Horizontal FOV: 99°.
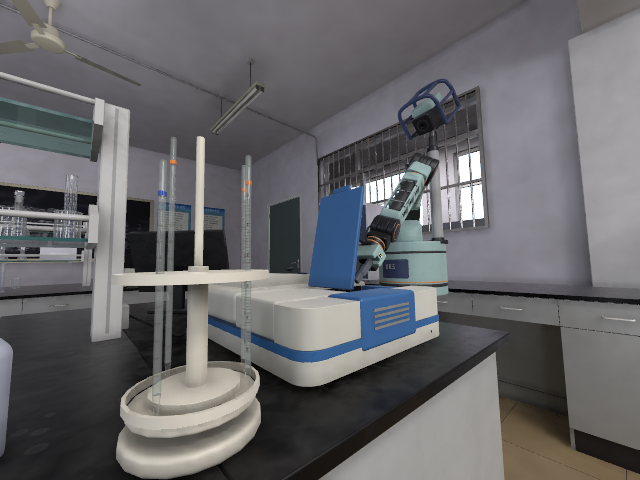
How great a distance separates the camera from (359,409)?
0.37 meters

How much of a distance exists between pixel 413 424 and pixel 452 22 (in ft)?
10.71

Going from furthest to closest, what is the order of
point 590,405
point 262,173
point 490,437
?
point 262,173 → point 590,405 → point 490,437

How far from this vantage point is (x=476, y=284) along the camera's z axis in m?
2.18

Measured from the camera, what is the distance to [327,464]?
290 mm

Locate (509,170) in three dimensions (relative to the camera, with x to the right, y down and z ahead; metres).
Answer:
(1.639, -0.601, 2.345)

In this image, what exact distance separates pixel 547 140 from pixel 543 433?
6.792 feet

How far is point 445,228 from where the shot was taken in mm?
2757

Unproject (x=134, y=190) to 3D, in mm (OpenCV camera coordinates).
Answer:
(-3384, -903, 4948)

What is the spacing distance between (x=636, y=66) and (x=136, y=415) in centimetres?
295.9

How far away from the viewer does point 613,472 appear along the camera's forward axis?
1288 millimetres

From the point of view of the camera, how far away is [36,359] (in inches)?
23.60

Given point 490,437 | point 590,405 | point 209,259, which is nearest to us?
point 490,437

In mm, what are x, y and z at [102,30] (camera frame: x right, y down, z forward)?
(-2014, -1940, 2512)

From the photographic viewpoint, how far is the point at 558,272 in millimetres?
2079

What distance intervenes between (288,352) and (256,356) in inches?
4.32

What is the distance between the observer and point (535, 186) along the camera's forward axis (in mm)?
2206

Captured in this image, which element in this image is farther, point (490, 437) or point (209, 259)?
point (209, 259)

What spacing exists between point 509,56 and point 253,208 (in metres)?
4.72

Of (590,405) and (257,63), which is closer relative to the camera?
(590,405)

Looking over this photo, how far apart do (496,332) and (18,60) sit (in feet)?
15.54

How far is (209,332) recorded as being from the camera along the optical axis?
2.257 feet

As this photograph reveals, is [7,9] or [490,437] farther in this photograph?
[7,9]
